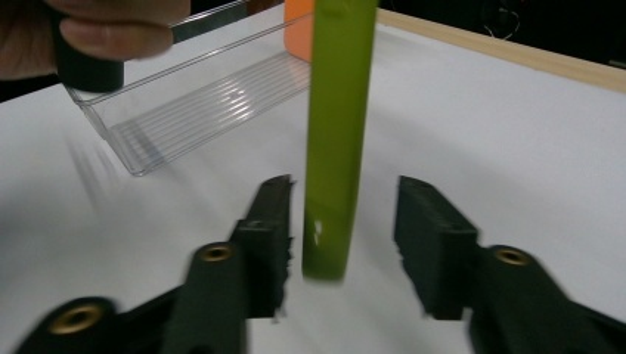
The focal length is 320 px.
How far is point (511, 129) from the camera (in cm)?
26.7
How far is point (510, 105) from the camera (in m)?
0.290
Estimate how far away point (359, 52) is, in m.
0.068
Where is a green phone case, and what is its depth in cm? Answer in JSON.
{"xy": [344, 19], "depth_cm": 6.6}
